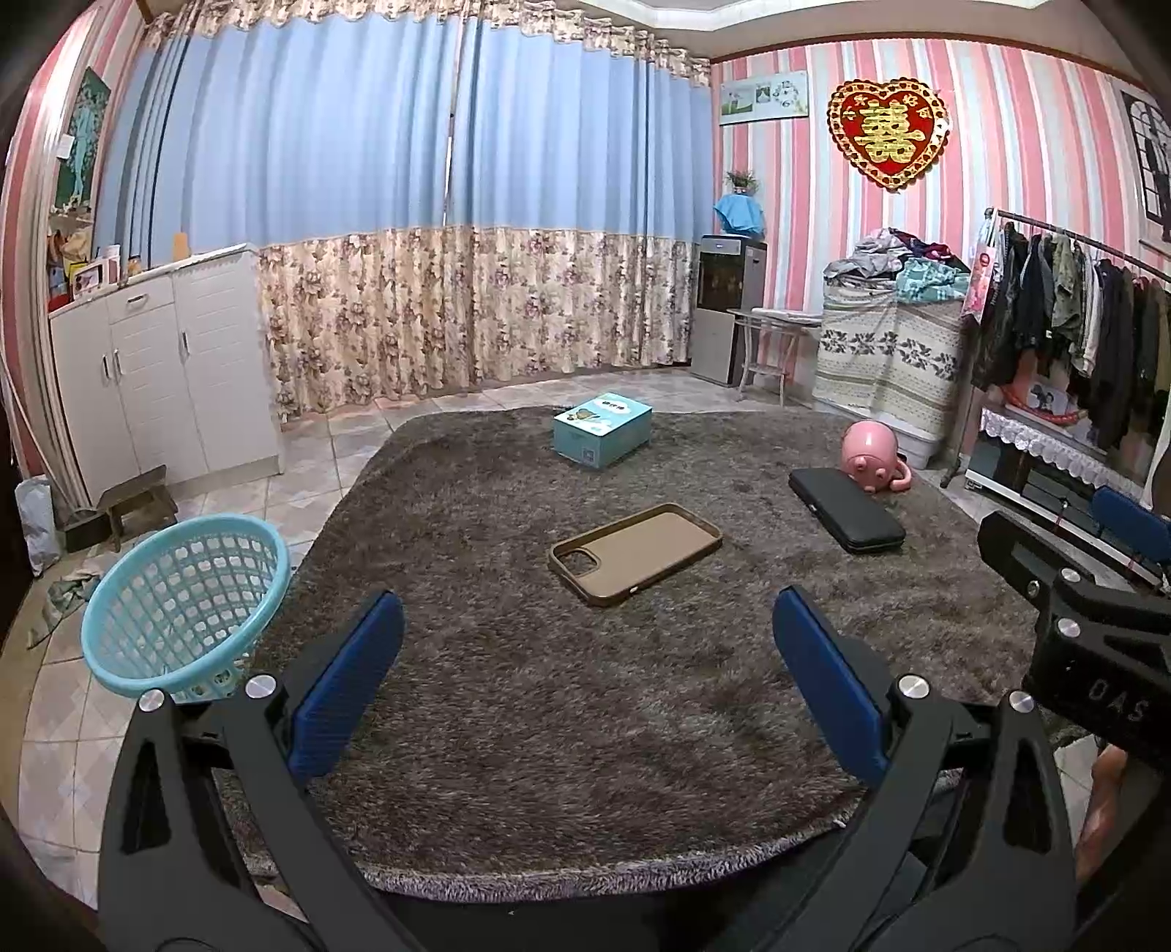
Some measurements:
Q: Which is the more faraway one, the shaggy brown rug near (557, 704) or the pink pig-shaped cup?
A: pink pig-shaped cup
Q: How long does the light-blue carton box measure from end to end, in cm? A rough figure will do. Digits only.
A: 13
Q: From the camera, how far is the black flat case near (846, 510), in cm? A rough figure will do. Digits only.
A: 41
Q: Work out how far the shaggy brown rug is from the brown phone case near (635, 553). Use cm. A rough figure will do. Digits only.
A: 16
